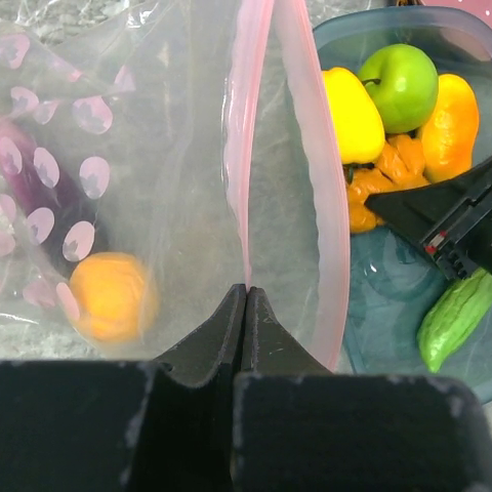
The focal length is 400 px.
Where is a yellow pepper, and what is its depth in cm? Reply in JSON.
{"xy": [355, 115], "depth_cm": 34.9}
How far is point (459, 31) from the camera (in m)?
0.38
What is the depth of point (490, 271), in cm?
31.0
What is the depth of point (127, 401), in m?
0.03
